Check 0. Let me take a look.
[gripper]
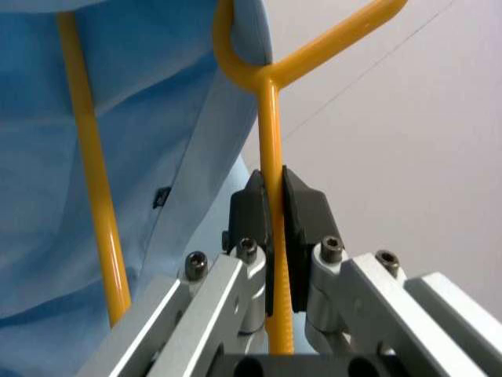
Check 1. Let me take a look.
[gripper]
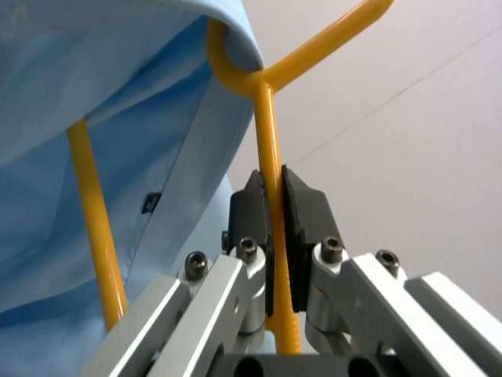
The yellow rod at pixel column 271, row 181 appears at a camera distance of 12.4 cm.
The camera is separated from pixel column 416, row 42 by 70.1 cm.
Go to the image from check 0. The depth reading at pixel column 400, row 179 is 58.6 cm.
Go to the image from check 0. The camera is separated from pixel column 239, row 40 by 13.7 cm.
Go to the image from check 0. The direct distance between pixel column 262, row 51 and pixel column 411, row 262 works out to 57.7 cm.
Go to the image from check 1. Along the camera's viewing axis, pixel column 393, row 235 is 60.0 cm out.
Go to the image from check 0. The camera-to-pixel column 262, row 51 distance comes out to 13.2 cm.
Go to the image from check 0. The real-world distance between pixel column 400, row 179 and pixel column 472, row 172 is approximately 14.7 cm.
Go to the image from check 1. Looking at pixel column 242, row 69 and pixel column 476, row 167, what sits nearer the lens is pixel column 242, row 69.
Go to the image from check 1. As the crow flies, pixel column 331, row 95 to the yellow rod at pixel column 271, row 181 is 64.0 cm.
